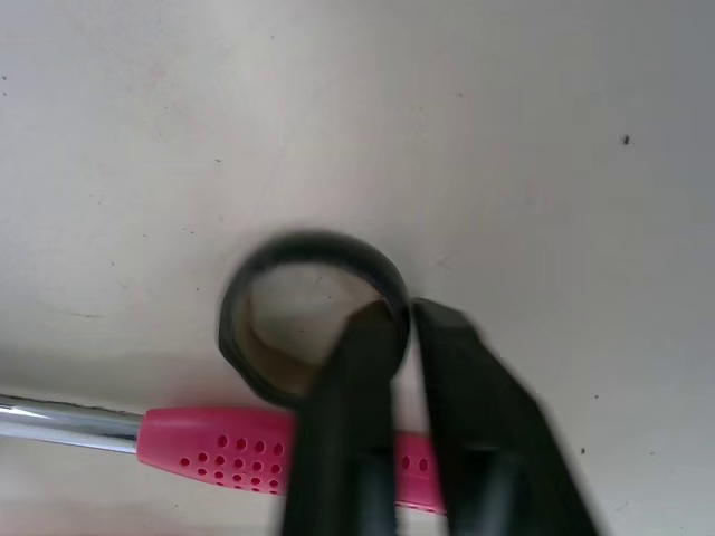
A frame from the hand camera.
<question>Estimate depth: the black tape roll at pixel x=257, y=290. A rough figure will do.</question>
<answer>10 centimeters</answer>
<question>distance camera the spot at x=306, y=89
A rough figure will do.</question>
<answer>8 centimeters</answer>
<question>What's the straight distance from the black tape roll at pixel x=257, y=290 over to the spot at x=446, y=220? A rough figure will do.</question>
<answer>4 centimeters</answer>
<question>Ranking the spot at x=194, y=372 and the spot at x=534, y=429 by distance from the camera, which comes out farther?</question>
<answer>The spot at x=194, y=372</answer>
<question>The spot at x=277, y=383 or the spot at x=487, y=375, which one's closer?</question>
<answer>The spot at x=487, y=375</answer>
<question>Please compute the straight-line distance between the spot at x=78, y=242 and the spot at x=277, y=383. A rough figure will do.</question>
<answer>5 centimeters</answer>
